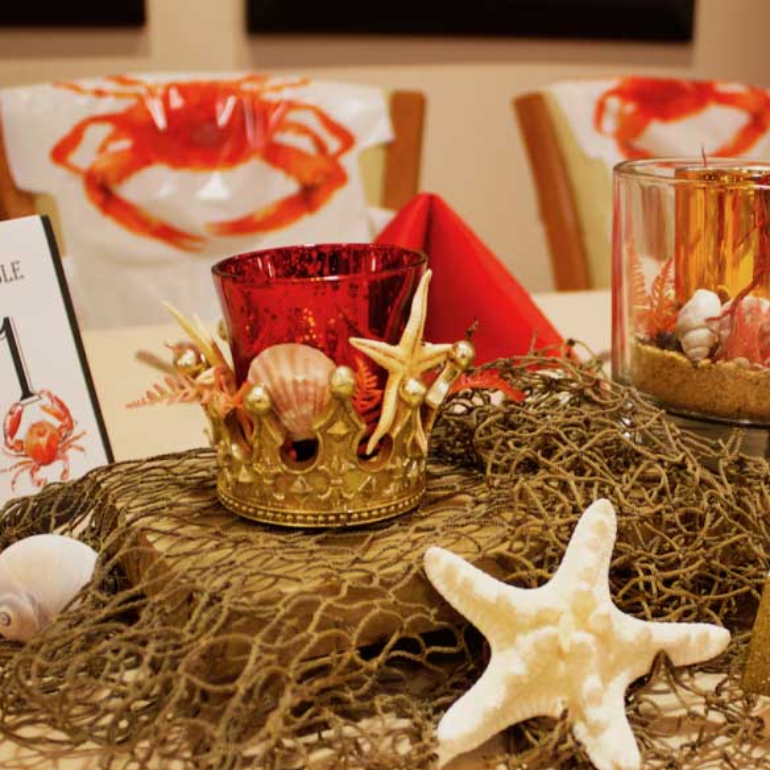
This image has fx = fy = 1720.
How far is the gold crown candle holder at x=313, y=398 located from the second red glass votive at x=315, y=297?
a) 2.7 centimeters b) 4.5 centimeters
b) 4.5 centimeters

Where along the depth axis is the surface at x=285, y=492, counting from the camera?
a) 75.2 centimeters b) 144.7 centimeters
a) 75.2 centimeters

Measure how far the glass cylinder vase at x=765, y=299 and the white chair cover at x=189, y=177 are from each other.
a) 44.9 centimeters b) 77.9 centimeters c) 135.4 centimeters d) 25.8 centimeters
b) 77.9 centimeters

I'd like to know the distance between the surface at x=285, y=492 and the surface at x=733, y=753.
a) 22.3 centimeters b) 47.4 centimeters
a) 22.3 centimeters

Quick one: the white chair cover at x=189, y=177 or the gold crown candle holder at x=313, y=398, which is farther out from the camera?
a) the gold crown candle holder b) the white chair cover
b) the white chair cover

